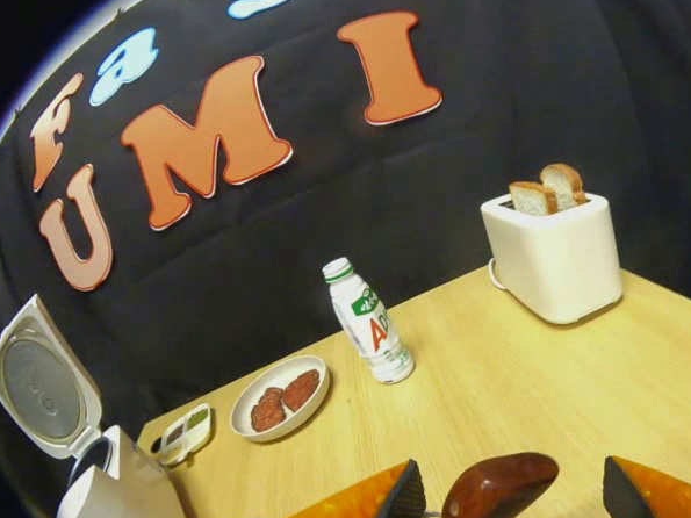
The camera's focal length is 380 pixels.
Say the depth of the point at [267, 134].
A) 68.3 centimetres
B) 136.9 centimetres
A)
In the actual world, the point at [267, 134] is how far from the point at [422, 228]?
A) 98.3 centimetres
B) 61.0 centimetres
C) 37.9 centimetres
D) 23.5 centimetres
C)
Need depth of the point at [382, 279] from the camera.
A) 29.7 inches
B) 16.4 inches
A)
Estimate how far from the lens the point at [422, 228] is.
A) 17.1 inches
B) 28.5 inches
B)
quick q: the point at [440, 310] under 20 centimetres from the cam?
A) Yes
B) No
B)
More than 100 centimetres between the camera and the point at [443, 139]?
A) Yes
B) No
B)
